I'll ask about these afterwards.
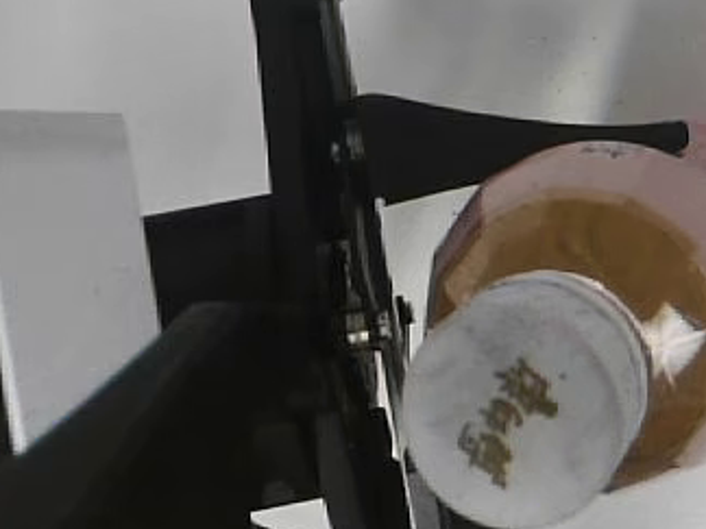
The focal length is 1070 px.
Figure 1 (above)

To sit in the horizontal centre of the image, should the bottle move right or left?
left
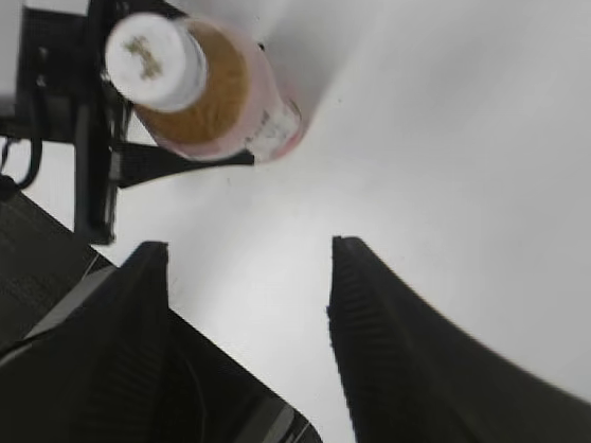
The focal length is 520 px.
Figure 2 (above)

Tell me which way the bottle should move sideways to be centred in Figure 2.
right
